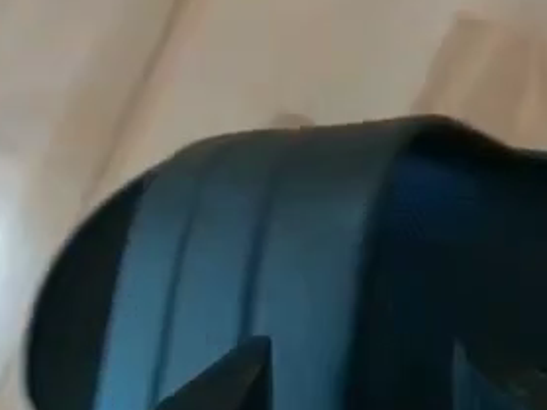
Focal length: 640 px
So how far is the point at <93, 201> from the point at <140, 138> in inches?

1.2

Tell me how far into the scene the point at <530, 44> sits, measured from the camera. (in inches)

7.3

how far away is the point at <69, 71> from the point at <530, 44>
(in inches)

6.8

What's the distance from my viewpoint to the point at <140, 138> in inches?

9.5

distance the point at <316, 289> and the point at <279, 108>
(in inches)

4.4

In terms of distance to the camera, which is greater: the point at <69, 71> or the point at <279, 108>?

point at <69, 71>

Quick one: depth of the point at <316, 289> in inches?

4.6

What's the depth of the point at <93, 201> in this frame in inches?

9.7

